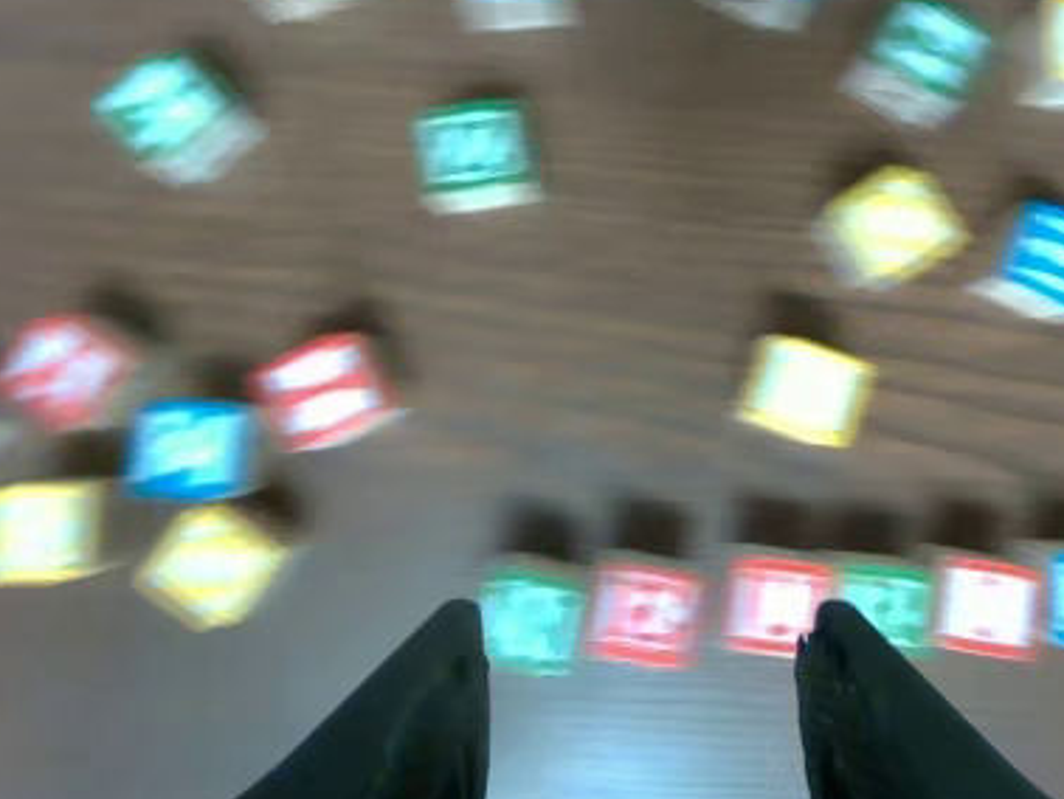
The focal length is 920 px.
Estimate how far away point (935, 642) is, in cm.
30.0
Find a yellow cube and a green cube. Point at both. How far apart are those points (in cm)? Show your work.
Yellow cube: at (809, 386), depth ≈ 30.4 cm
Green cube: at (477, 158), depth ≈ 30.8 cm
Gap across the image ≈ 13.5 cm
Depth gap = 30.8 - 30.4 = 0.4 cm
Straight-line distance = sqrt(gap across the image^2 + depth gap^2) = sqrt(13.5^2 + 0.4^2) = 13.5 cm
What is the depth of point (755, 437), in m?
0.33
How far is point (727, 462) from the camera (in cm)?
33.0
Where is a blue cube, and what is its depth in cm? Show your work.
Position in the image: (195, 437)
Opposite edges: (130, 451), (254, 451)
Size in the image = 254 - 130 = 124 px
Real size ≈ 3.9 cm
Depth = focal length * real size / size in the image = 920 * 3.9 / 124 = 28.9 cm
